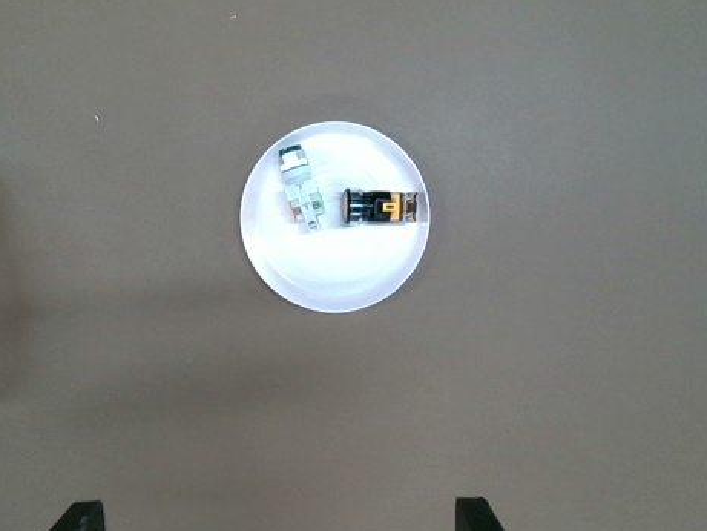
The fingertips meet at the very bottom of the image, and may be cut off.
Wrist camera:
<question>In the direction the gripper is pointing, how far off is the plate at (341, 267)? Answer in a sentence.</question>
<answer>Only counting the approach direction, the plate at (341, 267) is forward of the fingertip plane by 17.4 in.</answer>
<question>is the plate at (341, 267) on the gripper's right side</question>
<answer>Yes.</answer>
